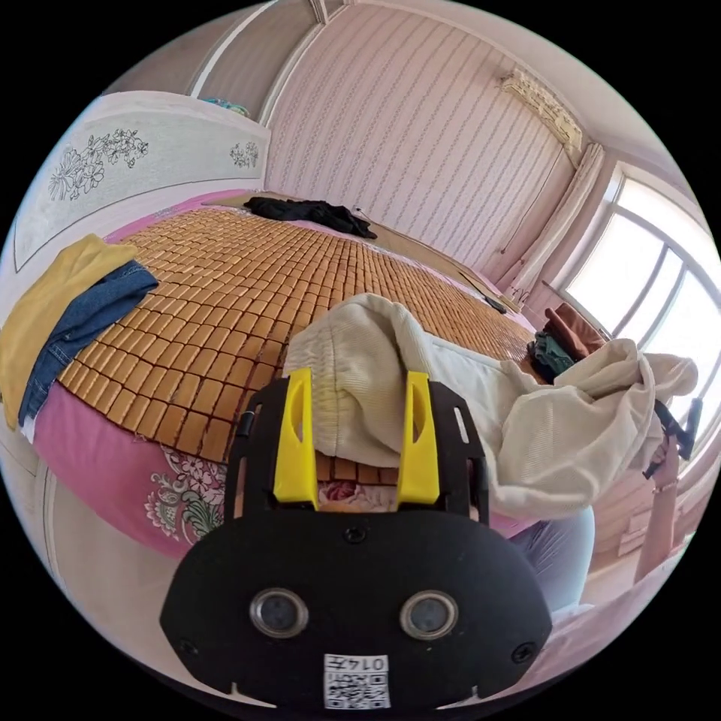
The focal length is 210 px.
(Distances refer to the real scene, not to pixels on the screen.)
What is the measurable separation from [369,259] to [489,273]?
2.086 m

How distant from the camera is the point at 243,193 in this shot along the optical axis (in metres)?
1.027

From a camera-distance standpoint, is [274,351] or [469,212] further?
[469,212]

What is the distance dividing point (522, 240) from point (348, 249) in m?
2.333

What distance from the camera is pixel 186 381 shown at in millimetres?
186

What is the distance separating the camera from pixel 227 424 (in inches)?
7.11

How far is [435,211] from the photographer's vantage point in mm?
1612

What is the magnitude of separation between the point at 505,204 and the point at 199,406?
2678mm

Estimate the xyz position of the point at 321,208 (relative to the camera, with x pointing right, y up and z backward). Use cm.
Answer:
(-19.9, 79.6, -86.8)

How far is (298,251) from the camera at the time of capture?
537 millimetres

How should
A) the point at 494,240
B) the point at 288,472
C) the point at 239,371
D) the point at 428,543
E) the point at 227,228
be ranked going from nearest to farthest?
the point at 428,543 < the point at 288,472 < the point at 239,371 < the point at 227,228 < the point at 494,240

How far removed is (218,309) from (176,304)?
0.256 feet

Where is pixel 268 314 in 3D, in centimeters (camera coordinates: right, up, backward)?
(-14.7, 8.5, -30.9)

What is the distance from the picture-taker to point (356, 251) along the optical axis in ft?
2.350

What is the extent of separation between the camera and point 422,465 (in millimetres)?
69

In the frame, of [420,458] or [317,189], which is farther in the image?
[317,189]

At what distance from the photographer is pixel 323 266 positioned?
0.517m

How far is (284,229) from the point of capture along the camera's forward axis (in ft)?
2.181

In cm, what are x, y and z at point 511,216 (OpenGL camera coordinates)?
(157.0, 158.8, -153.8)

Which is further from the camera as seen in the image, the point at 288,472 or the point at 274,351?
the point at 274,351

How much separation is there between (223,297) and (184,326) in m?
0.092

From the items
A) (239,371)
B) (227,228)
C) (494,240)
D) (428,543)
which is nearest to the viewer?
(428,543)

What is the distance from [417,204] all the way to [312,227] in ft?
4.552
